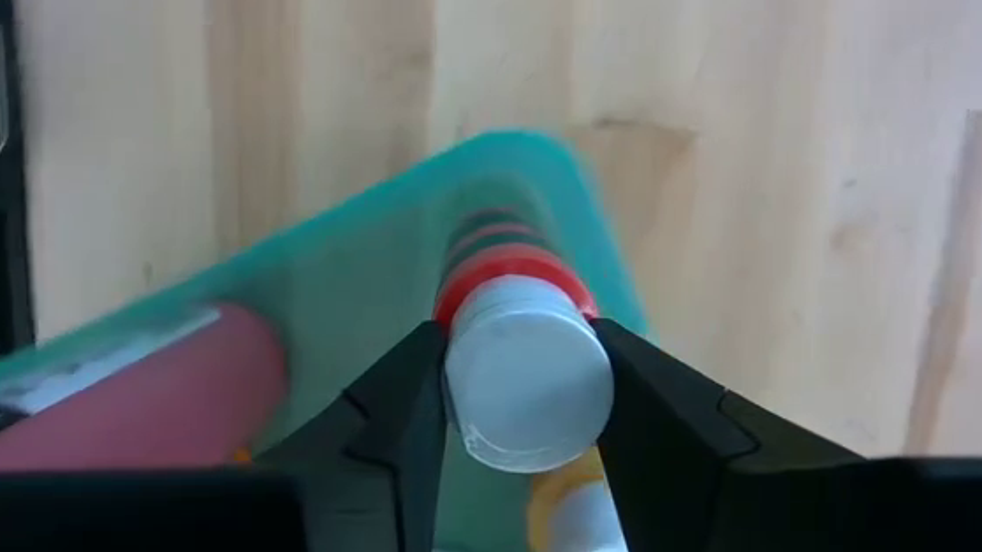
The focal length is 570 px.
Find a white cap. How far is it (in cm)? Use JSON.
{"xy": [530, 377], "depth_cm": 8.8}
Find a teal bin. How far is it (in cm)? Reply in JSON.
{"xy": [338, 280], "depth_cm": 20.0}
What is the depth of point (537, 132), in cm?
19.0
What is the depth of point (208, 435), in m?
0.155
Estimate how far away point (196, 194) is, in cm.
19.6
